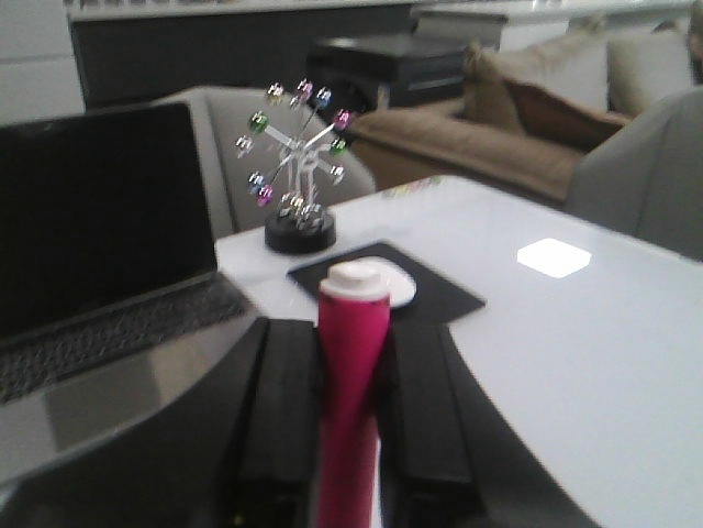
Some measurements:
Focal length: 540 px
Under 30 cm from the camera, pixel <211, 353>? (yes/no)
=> No.
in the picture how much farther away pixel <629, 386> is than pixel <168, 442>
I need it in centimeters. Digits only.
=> 43.1
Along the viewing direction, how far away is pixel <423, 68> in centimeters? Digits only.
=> 197.9
